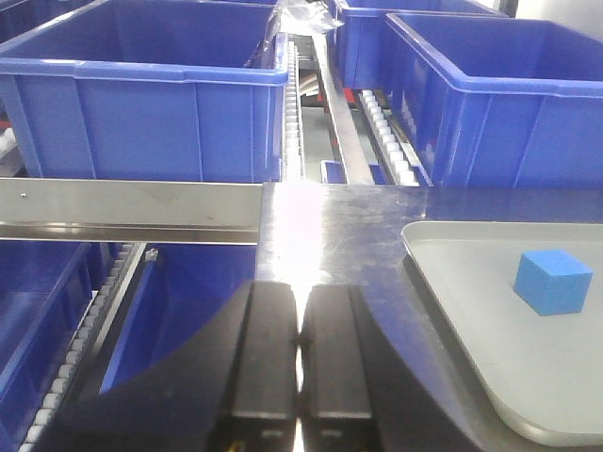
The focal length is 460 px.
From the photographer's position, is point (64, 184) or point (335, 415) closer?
point (335, 415)

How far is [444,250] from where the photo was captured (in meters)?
0.439

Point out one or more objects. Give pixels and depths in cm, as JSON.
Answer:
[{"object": "steel table", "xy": [330, 227], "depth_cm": 47.9}, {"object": "dark-blue bins", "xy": [142, 94], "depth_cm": 53.5}]

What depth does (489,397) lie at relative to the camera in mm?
275

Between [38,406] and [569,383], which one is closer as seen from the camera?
[569,383]

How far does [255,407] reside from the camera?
0.247ft

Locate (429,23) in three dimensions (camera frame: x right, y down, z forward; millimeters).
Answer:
(255, -341, 879)

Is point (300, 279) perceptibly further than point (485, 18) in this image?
No

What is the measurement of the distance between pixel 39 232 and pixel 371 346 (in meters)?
0.646

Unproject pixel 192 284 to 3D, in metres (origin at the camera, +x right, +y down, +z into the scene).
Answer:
(-0.251, 0.200, 1.182)

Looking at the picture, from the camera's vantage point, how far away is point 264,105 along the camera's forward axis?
547mm

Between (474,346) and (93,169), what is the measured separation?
0.477 meters

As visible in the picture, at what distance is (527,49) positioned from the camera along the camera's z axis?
0.874 metres

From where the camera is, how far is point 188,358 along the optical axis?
3.33 inches

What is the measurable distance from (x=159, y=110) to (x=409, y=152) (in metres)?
0.392

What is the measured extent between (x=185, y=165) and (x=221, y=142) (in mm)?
57

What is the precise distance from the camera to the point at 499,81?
53.5 centimetres

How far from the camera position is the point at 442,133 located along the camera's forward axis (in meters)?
0.592
